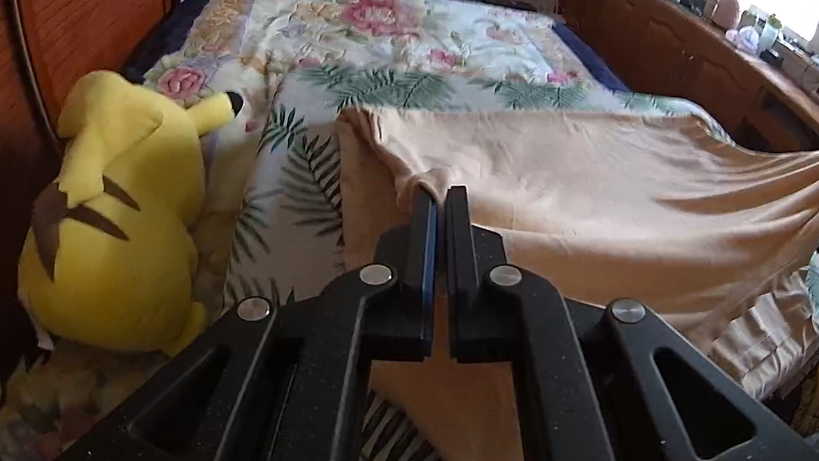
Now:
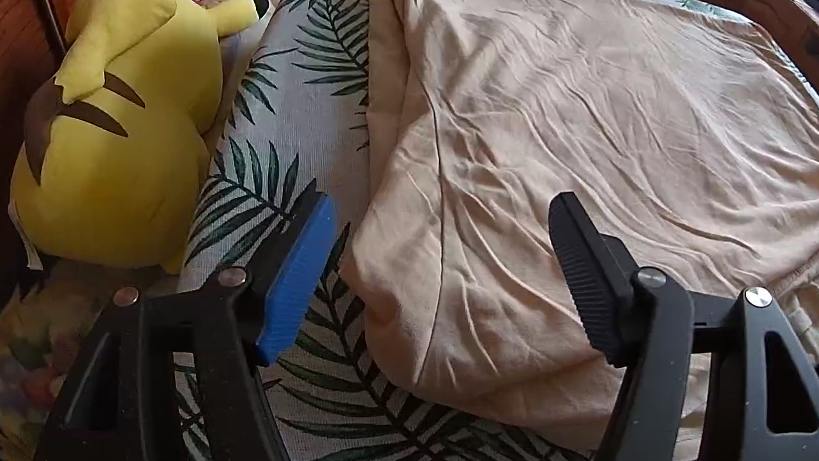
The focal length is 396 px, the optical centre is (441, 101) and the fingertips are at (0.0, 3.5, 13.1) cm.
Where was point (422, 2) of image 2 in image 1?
[385, 143]
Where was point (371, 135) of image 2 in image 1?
[347, 268]
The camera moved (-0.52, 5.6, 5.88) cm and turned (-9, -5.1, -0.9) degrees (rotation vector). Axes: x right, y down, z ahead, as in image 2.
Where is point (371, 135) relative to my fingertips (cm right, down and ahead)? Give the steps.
In image 1: (347, 268)
Lens distortion: too large to triangulate
Estimated depth ≈ 20.0 cm
Right of the camera = (x − centre x) × depth ÷ focal length = (371 − 441) × 20.0 ÷ 396 = -3.5 cm
Down from the camera = (y − centre y) × depth ÷ focal length = (135 − 101) × 20.0 ÷ 396 = 1.7 cm
From the fingertips = (right, down, depth) − fingertips = (-3.5, 1.7, 20.0) − (0.0, 3.5, 13.1) = (-3.5, -1.8, 6.9) cm
Between the fingers? no
